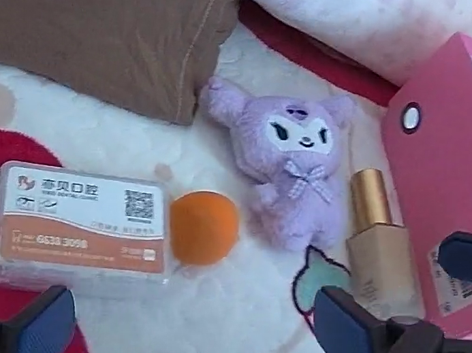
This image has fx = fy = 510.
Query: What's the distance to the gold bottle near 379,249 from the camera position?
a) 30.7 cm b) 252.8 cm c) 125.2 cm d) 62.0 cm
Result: a)
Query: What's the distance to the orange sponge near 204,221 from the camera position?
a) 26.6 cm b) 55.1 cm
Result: a)
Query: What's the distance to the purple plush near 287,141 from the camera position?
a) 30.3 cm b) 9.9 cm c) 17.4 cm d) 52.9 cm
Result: a)
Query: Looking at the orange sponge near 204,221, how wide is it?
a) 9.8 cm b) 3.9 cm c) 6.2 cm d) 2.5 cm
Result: b)
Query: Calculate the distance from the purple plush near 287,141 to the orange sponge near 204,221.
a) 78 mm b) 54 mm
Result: a)
